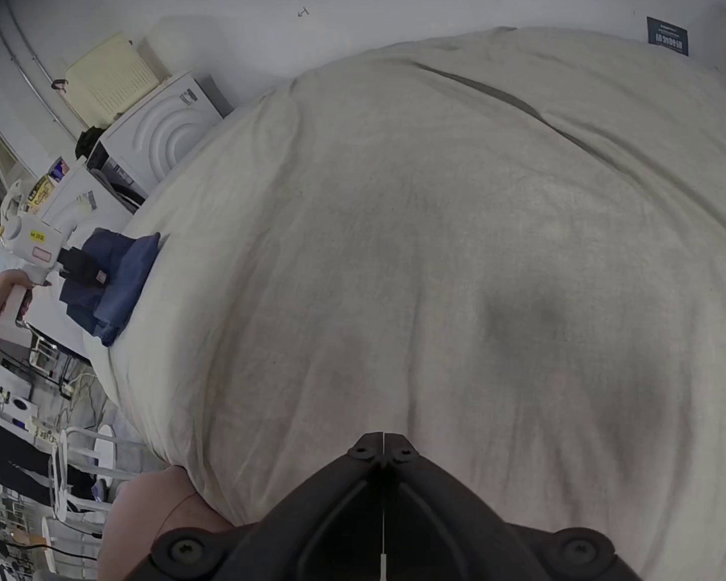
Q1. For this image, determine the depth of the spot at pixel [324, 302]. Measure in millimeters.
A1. About 199 millimeters from the camera.

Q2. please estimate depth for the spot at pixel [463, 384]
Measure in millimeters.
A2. The camera is 136 millimeters from the spot at pixel [463, 384].

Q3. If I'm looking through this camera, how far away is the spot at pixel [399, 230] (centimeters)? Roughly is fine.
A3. Roughly 21 centimeters from the viewpoint.

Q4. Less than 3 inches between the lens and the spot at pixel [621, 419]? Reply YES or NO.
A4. NO.

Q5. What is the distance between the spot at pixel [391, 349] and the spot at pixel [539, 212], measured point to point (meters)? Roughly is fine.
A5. I'd say 0.14 meters.

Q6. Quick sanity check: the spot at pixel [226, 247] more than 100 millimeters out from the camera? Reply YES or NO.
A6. YES.

